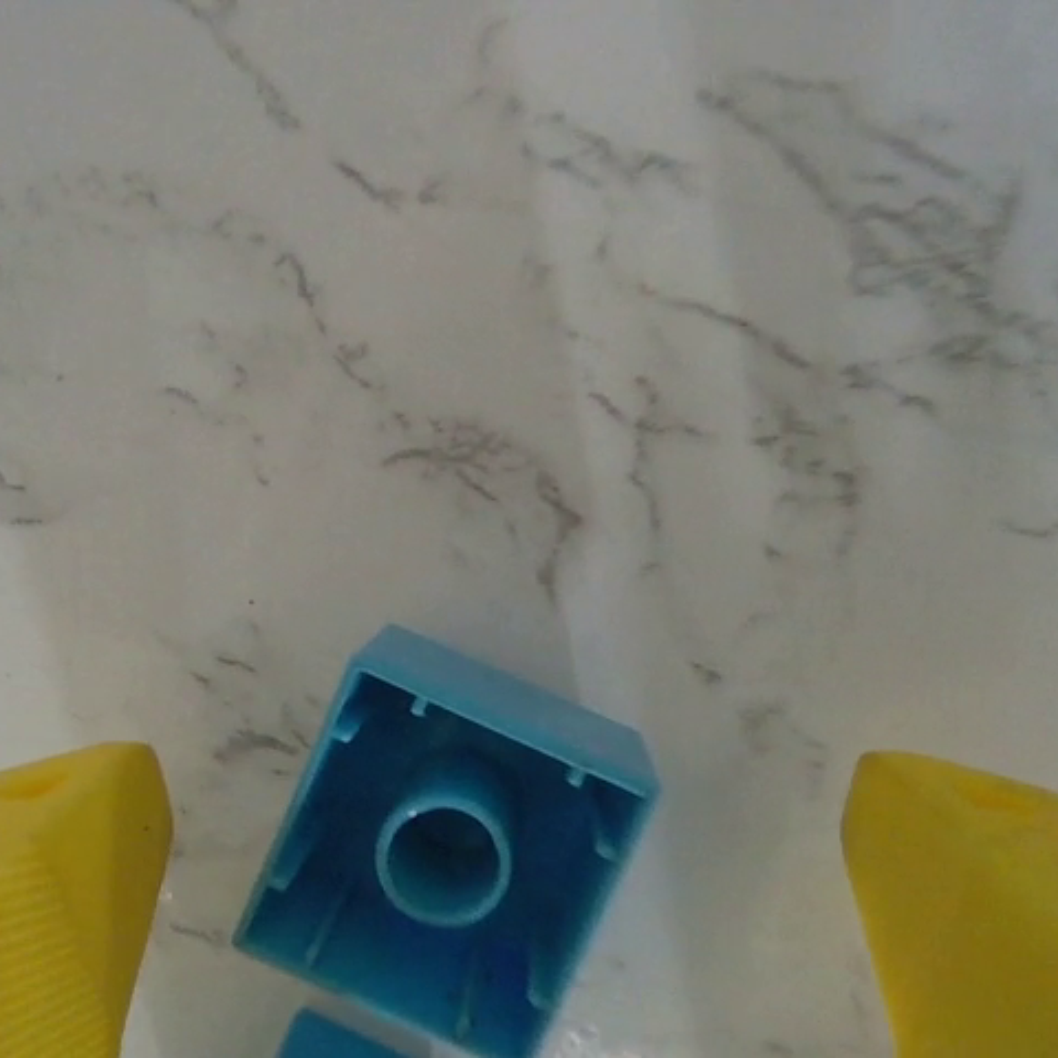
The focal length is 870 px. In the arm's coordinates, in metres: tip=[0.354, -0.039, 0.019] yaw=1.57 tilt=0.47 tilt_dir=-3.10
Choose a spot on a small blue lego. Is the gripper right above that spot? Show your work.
Small blue lego: at (415, 765)
Spot straight below the gripper: (506, 794)
Gap right in the image ≈ -0.010 m
Gap up in the image ≈ 0.003 m
Image right, in the arm's axes = (cos(yaw), sin(yaw)) = (cos(1.57), sin(1.57)) = (0.001, 1.000)
Image up, in the arm's axes = (-sin(yaw), cos(yaw)) = (-1.000, 0.001)
Move = gap right · image right + gap up · image up = -0.010 · (0.001, 1.000) + 0.003 · (-1.000, 0.001) = (-0.003, -0.010) m
Goal = tip + move = (0.354, -0.039) + (-0.003, -0.010) = (0.351, -0.049) m
Distance to move = √((-0.003)² + (-0.010)²) = 0.010 m
Lined up (within 0.02 m)? 0.010 < 0.02, so yes
